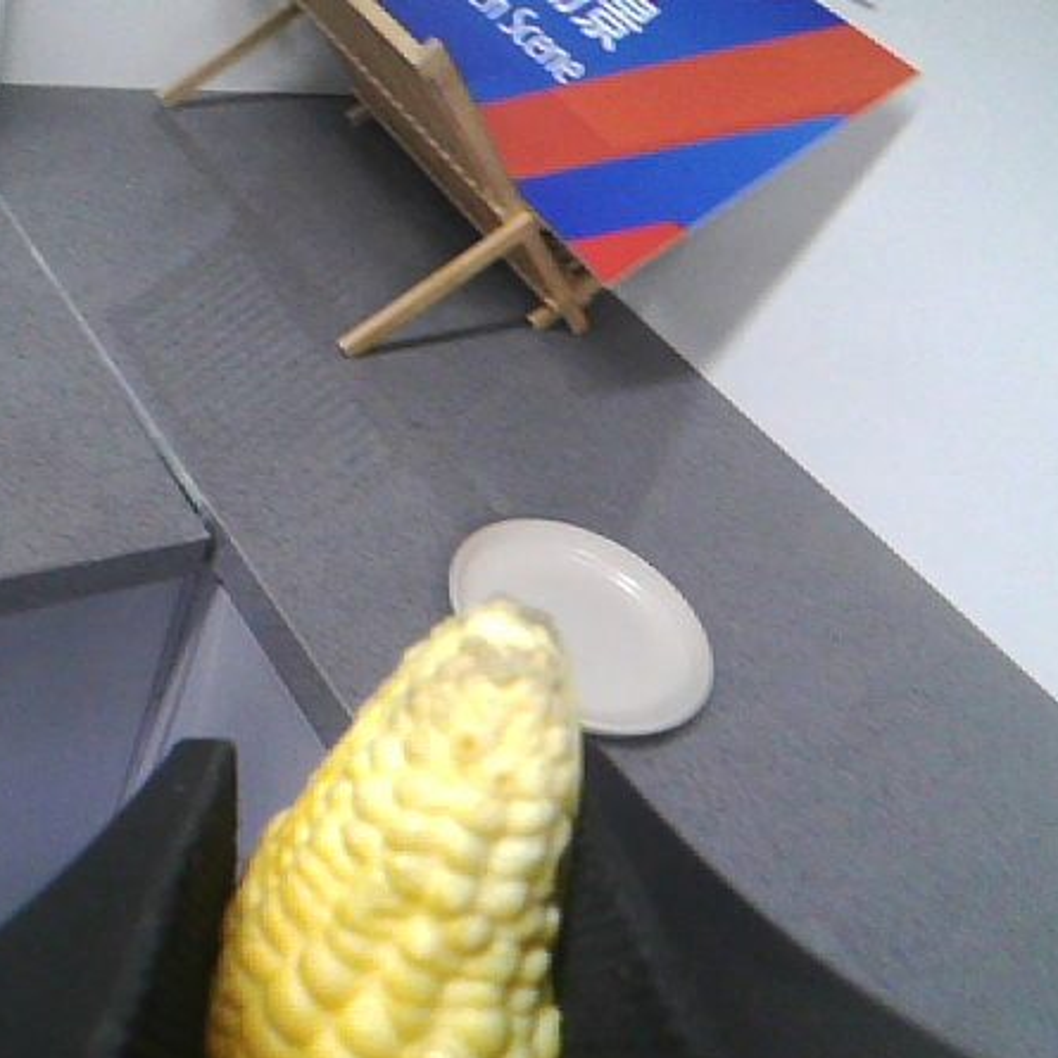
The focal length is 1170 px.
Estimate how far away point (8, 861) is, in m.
1.045
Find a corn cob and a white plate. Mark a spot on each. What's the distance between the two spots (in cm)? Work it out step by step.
Corn cob: at (383, 1004), depth ~ 9.5 cm
White plate: at (633, 635), depth ~ 87.3 cm
Offset in the image plane ~ 18.3 cm
Depth offset = 87.3 - 9.5 = 77.8 cm
Straight-line distance = sqrt(offset in the image plane**2 + depth offset**2) = sqrt(18.3**2 + 77.8**2) = 79.9 cm
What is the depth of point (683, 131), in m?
0.993
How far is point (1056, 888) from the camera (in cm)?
83.4
